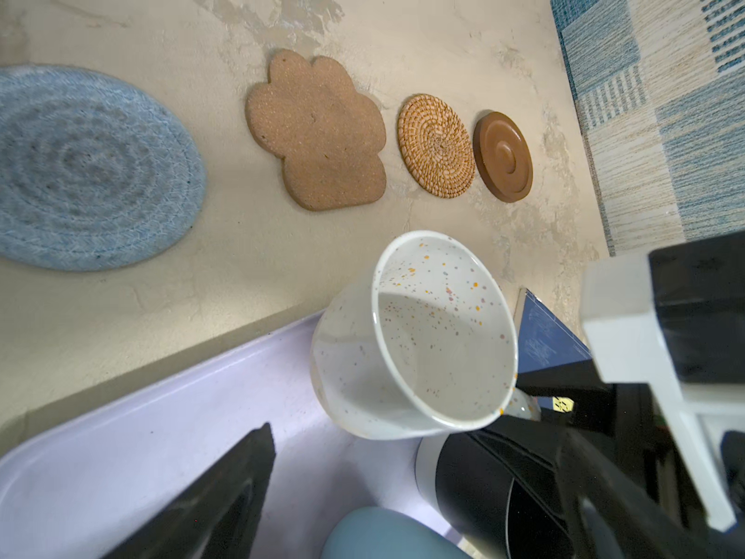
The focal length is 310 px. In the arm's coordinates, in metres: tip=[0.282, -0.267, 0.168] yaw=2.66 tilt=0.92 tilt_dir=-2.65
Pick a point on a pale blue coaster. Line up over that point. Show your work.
Pale blue coaster: pixel (81, 169)
Going straight down, the gripper lands at: (278, 398)
Gap right in the image ~ -0.113 m
Gap up in the image ~ 0.117 m
Image right, in the arm's axes = (cos(yaw), sin(yaw)) = (cos(2.66), sin(2.66)) = (-0.886, 0.463)
Image up, in the arm's axes = (-sin(yaw), cos(yaw)) = (-0.463, -0.886)
Move = gap right * image right + gap up * image up = -0.113 * (-0.886, 0.463) + 0.117 * (-0.463, -0.886) = (0.046, -0.156) m
Target = tip + move = (0.282, -0.267) + (0.046, -0.156) = (0.328, -0.423) m
Length of the move = sqrt(0.046**2 + (-0.156)**2) = 0.163 m
Already lined up (within 0.02 m)? 0.163 >= 0.02, so no
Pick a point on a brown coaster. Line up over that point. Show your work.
Brown coaster: pixel (502, 157)
Going straight down, the gripper lands at: (278, 398)
Gap right in the image ~ 0.244 m
Gap up in the image ~ 0.254 m
Image right, in the arm's axes = (cos(yaw), sin(yaw)) = (cos(2.66), sin(2.66)) = (-0.886, 0.463)
Image up, in the arm's axes = (-sin(yaw), cos(yaw)) = (-0.463, -0.886)
Move = gap right * image right + gap up * image up = 0.244 * (-0.886, 0.463) + 0.254 * (-0.463, -0.886) = (-0.334, -0.112) m
Target = tip + move = (0.282, -0.267) + (-0.334, -0.112) = (-0.052, -0.379) m
Length of the move = sqrt((-0.334)**2 + (-0.112)**2) = 0.352 m
Already lined up (within 0.02 m)? 0.352 >= 0.02, so no
